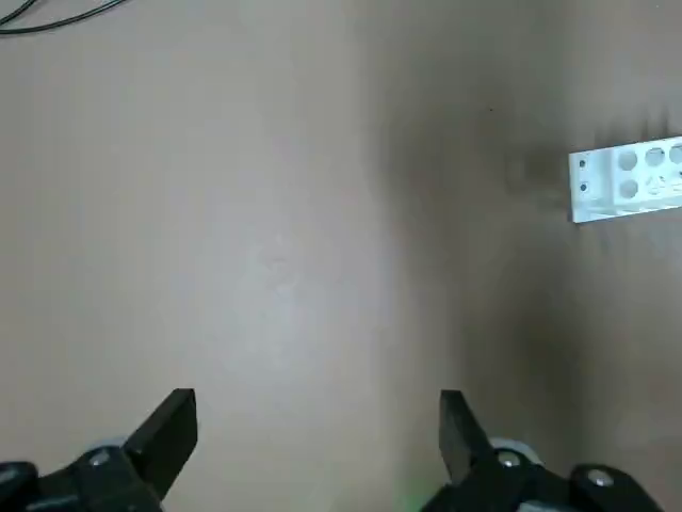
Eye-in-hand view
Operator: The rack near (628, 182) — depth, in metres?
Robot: 0.511
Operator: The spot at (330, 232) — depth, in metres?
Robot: 0.604
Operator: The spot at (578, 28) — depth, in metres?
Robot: 0.555
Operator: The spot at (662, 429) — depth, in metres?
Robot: 0.670
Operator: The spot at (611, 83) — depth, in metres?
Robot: 0.570
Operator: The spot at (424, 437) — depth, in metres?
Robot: 0.671
